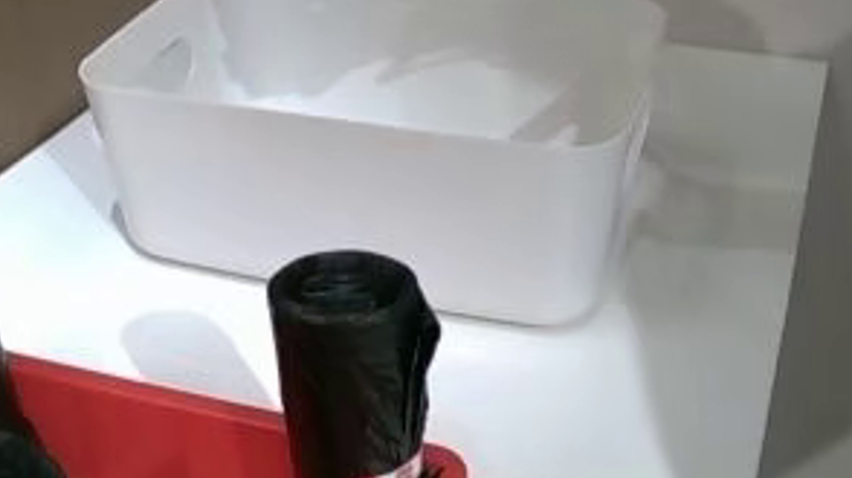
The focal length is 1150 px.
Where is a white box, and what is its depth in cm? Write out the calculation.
Pixel: (378, 175)
Opposite edges: (87, 99), (637, 167)
Size in the image = sqrt((637 - 87)^2 + (167 - 99)^2) = 554 px
Physical size: about 28.2 cm
Distance from the camera = focal length * physical size / size in the image = 1150 * 28.2 / 554 = 58.5 cm
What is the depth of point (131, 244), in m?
0.677
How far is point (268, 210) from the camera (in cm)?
60.0
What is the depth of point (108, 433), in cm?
47.3
